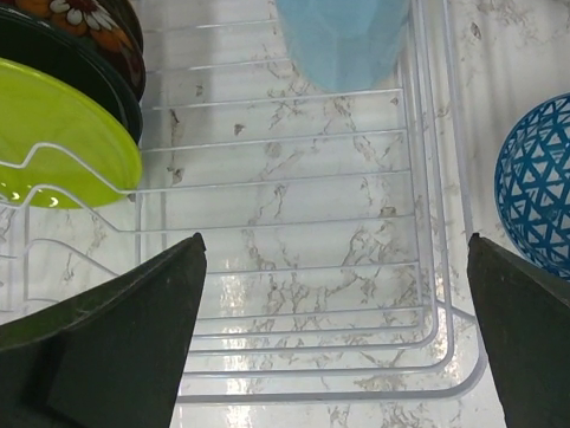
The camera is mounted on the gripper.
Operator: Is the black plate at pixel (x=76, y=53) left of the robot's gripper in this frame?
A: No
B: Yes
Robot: B: Yes
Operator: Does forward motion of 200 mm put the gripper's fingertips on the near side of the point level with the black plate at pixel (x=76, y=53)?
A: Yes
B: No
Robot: B: No
